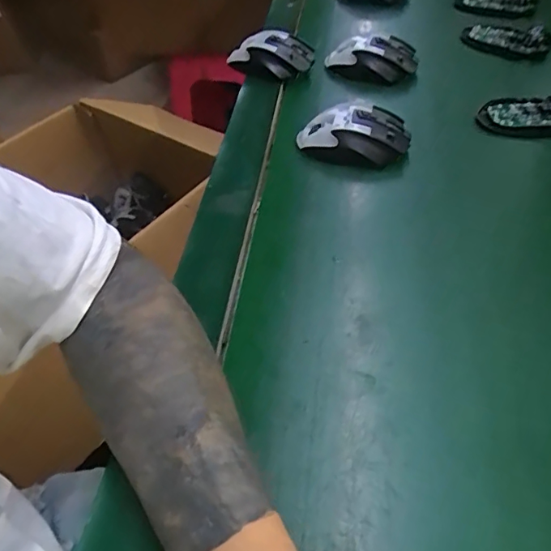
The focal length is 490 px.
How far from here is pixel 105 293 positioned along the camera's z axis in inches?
11.82

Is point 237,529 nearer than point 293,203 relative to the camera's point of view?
Yes

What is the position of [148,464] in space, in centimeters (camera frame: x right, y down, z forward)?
(-6.6, 9.9, 25.5)

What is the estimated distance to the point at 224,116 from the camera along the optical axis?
4.522ft

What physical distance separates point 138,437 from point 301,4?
2.518ft

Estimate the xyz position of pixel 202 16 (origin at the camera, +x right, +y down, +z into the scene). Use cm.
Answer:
(-18.8, -67.0, 126.8)

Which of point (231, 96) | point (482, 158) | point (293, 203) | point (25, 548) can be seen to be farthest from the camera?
point (231, 96)

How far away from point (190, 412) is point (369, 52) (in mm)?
529

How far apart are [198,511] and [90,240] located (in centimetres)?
17.1

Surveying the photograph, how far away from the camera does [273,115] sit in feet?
1.88

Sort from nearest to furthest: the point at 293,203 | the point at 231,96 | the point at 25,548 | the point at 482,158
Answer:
the point at 25,548, the point at 293,203, the point at 482,158, the point at 231,96

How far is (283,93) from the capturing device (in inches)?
23.88

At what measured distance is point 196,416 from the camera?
262 mm

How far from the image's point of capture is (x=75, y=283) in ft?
0.98

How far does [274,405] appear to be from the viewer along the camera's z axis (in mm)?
332

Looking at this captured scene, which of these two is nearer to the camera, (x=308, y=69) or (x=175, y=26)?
(x=308, y=69)

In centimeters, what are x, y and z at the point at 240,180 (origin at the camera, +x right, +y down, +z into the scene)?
(-3.6, -9.7, 49.8)

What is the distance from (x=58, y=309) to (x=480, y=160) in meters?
0.53

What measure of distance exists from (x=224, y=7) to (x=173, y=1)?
222mm

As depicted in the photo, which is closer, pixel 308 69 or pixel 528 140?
pixel 528 140

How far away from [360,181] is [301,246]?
0.314ft

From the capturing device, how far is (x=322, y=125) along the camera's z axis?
51.6 cm

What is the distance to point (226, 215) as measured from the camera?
0.46 m
